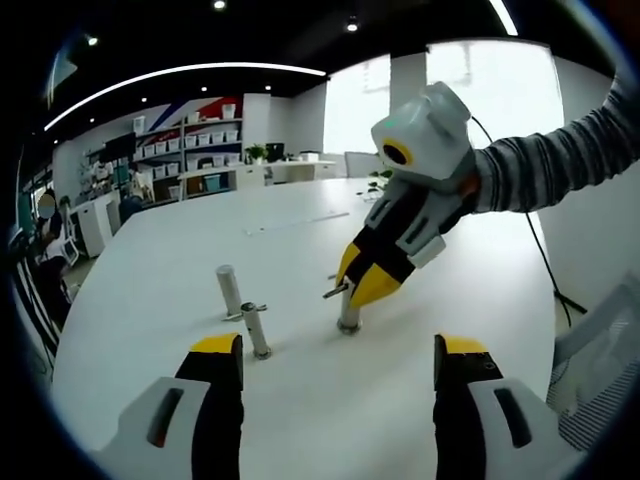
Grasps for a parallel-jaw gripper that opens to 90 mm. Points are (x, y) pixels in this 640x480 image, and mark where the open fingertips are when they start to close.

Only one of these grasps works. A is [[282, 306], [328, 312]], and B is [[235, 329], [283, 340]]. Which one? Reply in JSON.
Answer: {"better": "B", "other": "misses"}

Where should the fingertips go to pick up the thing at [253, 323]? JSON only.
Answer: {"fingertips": [[239, 320], [279, 345]]}

